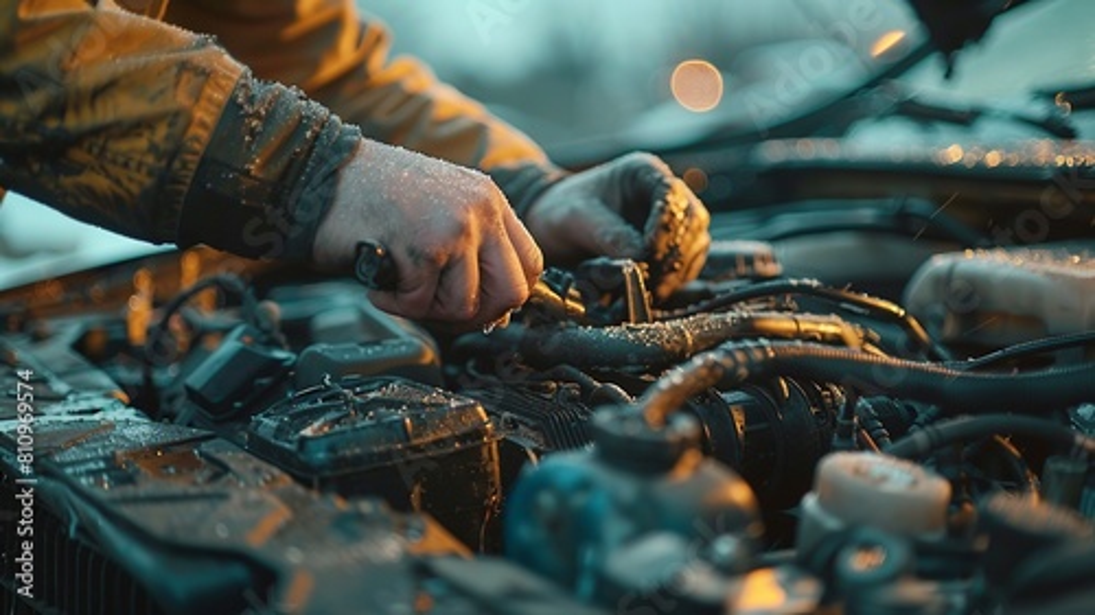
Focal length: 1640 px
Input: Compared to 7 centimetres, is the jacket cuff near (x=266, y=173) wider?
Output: yes
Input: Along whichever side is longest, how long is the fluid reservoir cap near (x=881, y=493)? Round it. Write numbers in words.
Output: six centimetres
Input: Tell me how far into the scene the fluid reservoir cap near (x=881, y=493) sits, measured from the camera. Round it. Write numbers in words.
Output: seventy-two centimetres
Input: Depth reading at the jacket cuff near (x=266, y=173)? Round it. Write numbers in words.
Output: ninety-seven centimetres
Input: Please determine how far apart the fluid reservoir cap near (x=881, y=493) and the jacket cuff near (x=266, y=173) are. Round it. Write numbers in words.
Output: forty-three centimetres
